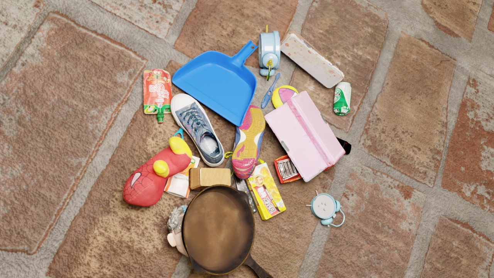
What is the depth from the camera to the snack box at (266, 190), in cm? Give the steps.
Edges: (258, 161), (280, 212)
True size parallel to the image plane: about 16.5 cm
Size in pixels = sqrt((280 - 258)^2 + (212 - 161)^2) = 56 px
Focal length: about 350 px
Distance from the camera = focal length * true size / size in pixels = 350 * 16.5 / 56 = 103.1 cm
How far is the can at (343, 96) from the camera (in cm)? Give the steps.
Edges: (343, 81), (340, 115)
True size parallel to the image plane: about 11.0 cm
Size in pixels = sqrt((343 - 340)^2 + (115 - 81)^2) = 34 px
Distance from the camera = focal length * true size / size in pixels = 350 * 11.0 / 34 = 113.2 cm
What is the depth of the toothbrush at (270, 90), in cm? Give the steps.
Edges: (278, 72), (263, 108)
True size parallel to the image plane: about 12.2 cm
Size in pixels = sqrt((278 - 263)^2 + (108 - 72)^2) = 39 px
Distance from the camera = focal length * true size / size in pixels = 350 * 12.2 / 39 = 109.5 cm
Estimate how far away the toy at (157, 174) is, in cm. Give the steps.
Edges: (185, 141), (130, 204)
True size parallel to the image plane: about 21.7 cm
Size in pixels = sqrt((185 - 130)^2 + (204 - 141)^2) = 84 px
Distance from the camera = focal length * true size / size in pixels = 350 * 21.7 / 84 = 90.4 cm
